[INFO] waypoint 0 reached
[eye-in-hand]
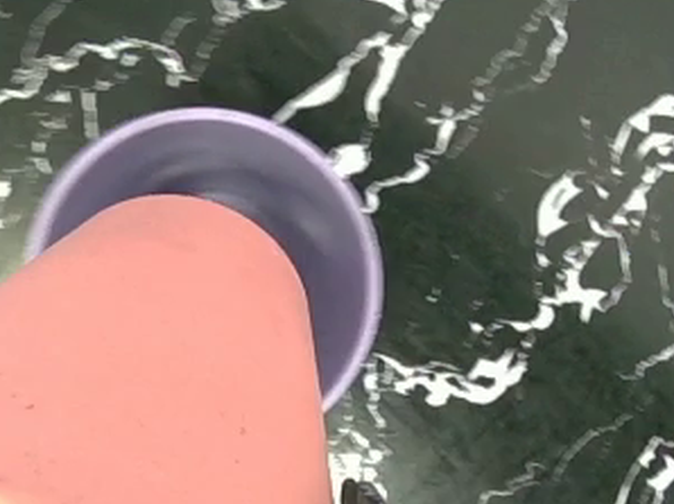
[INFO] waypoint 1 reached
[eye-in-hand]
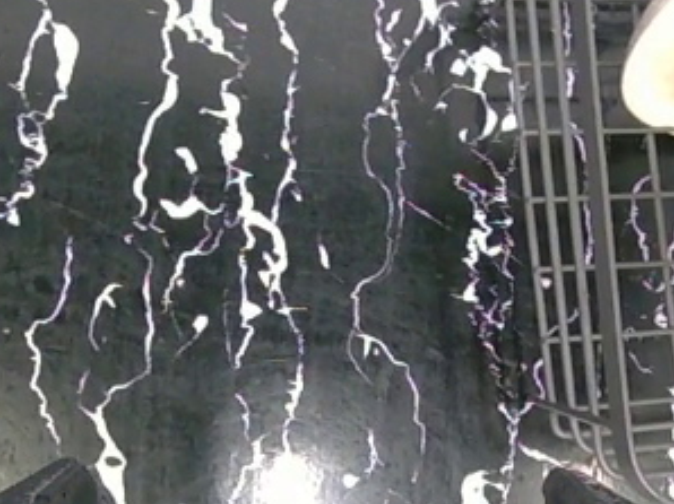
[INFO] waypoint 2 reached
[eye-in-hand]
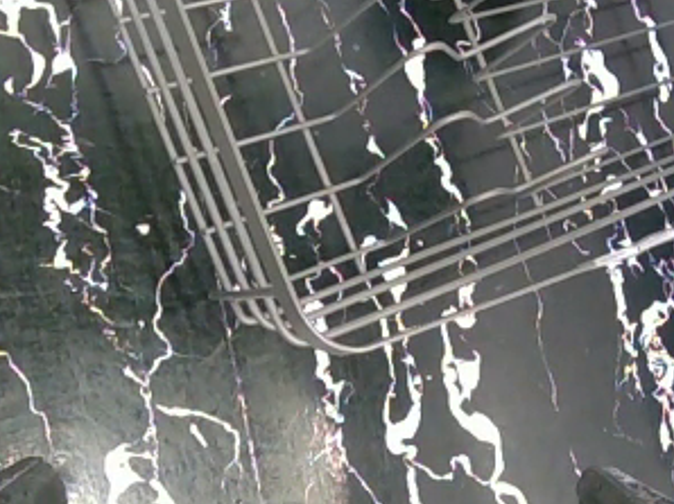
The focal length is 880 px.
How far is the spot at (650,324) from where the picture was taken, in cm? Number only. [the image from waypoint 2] 49.9
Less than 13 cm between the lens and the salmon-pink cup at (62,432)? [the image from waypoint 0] yes
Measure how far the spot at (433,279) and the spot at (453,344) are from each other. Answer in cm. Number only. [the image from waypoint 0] 2.8
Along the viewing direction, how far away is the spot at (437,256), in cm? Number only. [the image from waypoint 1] 38.9
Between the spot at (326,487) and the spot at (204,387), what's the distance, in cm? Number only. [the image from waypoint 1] 6.5
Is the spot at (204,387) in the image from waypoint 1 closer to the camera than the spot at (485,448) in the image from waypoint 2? yes
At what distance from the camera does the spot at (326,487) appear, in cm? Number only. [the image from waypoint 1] 35.9
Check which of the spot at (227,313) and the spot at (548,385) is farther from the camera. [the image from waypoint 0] spot at (548,385)
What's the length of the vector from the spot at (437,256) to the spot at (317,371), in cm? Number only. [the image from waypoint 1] 7.4
